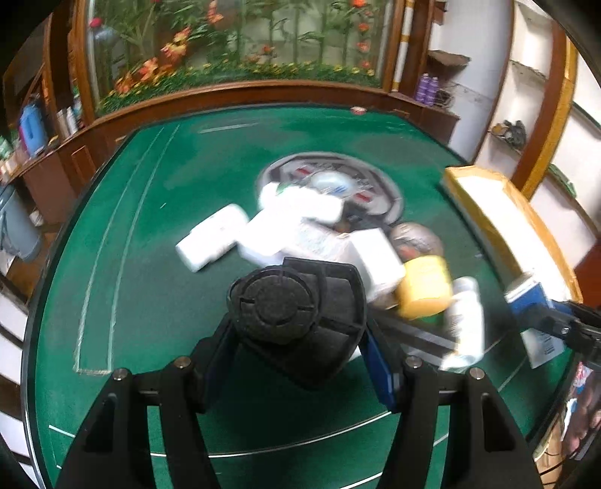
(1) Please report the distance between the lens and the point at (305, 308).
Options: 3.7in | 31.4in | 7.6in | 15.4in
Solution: 3.7in
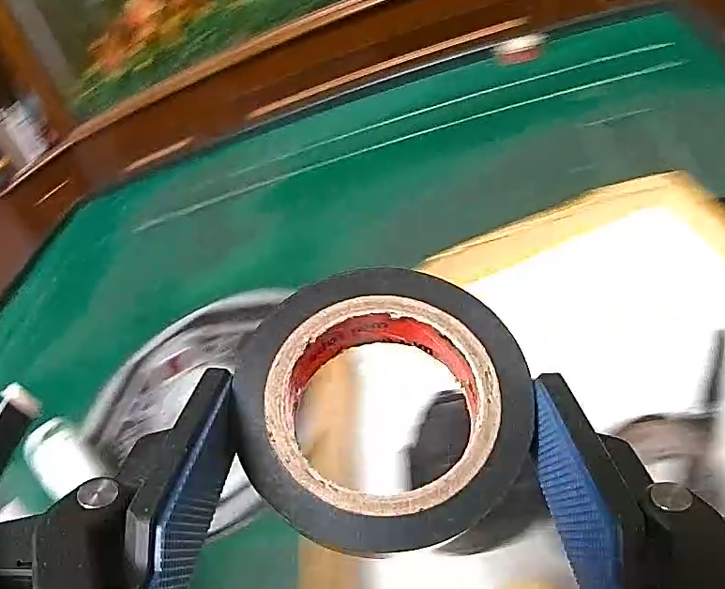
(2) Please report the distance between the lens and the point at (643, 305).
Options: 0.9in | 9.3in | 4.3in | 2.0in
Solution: 9.3in
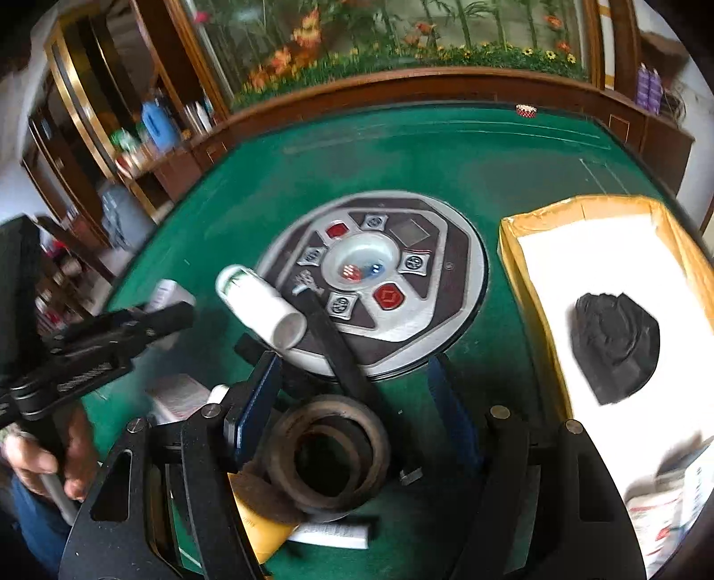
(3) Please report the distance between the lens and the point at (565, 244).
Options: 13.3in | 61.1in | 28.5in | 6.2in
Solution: 6.2in
